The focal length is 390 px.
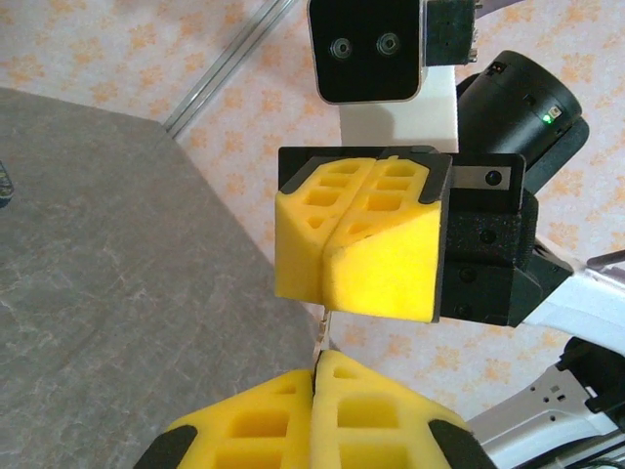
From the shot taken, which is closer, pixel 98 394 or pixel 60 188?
pixel 98 394

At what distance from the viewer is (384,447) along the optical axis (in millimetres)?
56

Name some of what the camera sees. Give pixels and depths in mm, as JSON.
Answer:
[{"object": "gray tabletop", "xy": [98, 293], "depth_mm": 445}]

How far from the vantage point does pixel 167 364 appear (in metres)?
0.454

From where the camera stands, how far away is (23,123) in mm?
536

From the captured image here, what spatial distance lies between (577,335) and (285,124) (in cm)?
65.7

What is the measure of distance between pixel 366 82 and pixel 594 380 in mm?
399

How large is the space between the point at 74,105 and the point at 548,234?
2.856ft

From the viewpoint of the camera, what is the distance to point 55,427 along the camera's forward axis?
32.5cm

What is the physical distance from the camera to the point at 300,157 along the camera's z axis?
16.9cm

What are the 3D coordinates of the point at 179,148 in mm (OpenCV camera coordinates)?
(-286, -195, 853)

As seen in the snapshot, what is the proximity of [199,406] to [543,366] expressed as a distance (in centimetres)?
62.3

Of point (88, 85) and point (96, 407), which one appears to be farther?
point (88, 85)

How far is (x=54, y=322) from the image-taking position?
384 mm

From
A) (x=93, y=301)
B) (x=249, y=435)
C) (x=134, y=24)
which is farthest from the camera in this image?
(x=134, y=24)

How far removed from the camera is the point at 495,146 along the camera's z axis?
0.208 meters

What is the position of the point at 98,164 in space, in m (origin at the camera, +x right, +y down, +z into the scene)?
(-0.330, -0.112, 0.601)

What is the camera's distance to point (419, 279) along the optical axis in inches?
4.00
